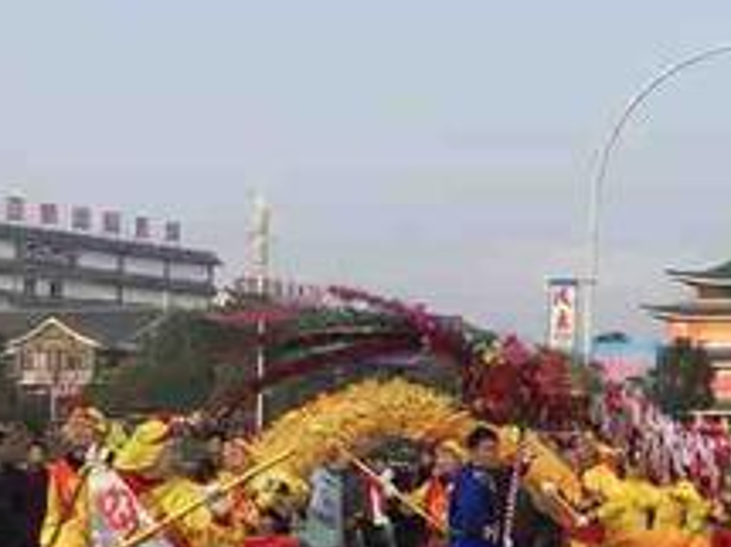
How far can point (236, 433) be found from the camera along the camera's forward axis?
19366 mm

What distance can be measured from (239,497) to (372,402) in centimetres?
193

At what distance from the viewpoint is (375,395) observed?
15.4 metres

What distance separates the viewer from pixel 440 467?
1800cm

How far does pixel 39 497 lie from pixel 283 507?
3288 millimetres

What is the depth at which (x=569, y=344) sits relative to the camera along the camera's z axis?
25.7 m

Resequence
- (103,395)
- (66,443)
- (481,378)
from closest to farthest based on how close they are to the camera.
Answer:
(66,443)
(481,378)
(103,395)

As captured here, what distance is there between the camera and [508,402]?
16.5 meters

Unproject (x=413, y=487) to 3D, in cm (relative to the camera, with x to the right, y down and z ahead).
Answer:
(50, 223, 2242)

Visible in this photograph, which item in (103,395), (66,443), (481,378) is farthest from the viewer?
(103,395)

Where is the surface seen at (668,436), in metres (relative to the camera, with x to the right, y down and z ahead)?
(2.60, 1.41, 18.43)

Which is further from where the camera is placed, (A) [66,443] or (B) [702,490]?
(B) [702,490]

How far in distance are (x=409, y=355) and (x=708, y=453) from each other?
3.66m

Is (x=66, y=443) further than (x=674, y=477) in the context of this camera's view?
No

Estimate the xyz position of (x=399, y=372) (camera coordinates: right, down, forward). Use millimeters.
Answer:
(262, 753, 16494)

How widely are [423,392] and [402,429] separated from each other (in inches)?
17.0

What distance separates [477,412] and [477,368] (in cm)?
42

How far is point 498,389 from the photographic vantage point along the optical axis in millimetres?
16452

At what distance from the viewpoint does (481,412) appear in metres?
16.3

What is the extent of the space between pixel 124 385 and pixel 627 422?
49.5m

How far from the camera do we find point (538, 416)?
16917mm

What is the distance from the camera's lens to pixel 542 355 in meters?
16.8
